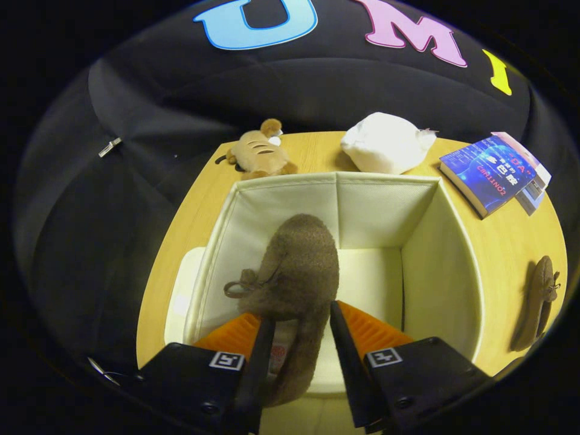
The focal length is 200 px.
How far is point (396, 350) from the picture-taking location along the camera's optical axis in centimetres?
5.5

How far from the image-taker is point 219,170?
51.4 cm

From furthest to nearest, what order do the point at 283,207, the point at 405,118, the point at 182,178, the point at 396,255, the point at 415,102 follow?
the point at 182,178
the point at 405,118
the point at 415,102
the point at 396,255
the point at 283,207

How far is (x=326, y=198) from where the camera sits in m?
0.189

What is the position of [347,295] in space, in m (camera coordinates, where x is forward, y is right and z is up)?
(0.232, 0.074, -0.116)

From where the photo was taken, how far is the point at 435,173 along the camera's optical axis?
342 millimetres

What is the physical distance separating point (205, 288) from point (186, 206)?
38.8cm

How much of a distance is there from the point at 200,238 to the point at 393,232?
0.343 meters

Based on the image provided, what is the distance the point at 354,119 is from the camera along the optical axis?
51.9cm

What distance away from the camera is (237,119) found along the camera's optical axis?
571 mm

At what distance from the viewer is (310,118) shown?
21.27 inches

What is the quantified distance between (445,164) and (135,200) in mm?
982

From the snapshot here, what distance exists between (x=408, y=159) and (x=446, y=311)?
0.964ft

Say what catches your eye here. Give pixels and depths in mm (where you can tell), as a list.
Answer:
- brown fuzzy shoe [297, 272]
- blue book [487, 172]
- open storage box [442, 266]: 128 mm
- wooden table [515, 254]

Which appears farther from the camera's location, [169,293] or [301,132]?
[301,132]

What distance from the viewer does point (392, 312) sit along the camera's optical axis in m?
0.201

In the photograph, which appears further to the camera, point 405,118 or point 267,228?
point 405,118

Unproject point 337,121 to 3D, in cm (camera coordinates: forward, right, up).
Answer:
(53.4, 14.1, 34.4)
